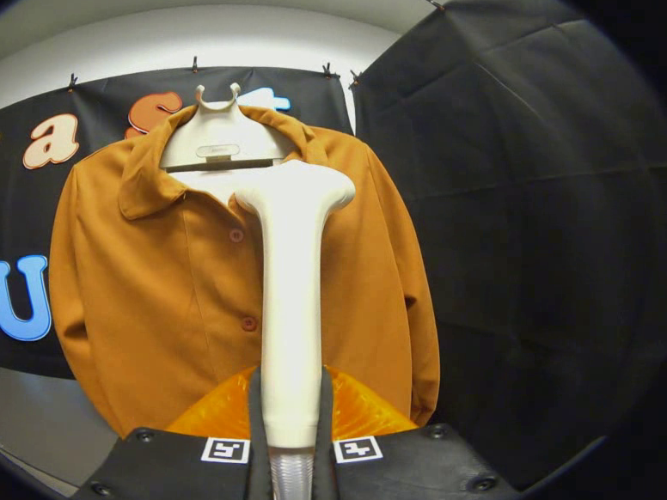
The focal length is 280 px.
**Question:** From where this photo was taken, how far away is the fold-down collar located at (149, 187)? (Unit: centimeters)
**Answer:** 22 centimeters

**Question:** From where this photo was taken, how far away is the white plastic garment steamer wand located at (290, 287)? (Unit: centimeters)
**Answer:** 14 centimeters

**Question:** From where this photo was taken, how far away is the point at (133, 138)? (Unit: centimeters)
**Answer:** 25 centimeters

